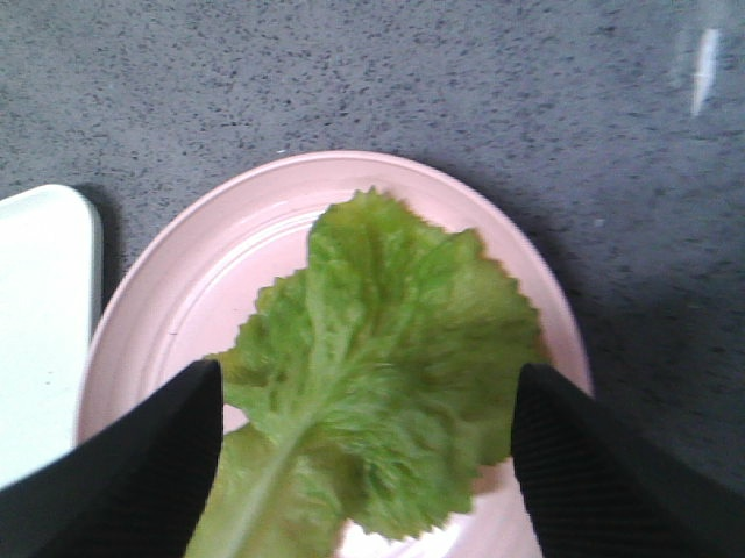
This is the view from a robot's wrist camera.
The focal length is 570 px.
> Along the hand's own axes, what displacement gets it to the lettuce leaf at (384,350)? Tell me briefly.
The gripper should go 5mm right, 34mm down and 82mm forward.
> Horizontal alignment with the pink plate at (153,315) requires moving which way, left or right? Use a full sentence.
The pink plate at (153,315) is positioned to the gripper's left.
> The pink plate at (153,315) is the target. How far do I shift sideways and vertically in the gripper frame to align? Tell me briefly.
Move 93mm left and 39mm down.
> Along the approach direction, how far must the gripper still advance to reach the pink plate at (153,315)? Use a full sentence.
In the pointing direction, the distance still to close between the jaws and the pink plate at (153,315) is 122mm.
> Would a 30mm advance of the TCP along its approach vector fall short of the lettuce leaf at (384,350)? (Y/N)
Y
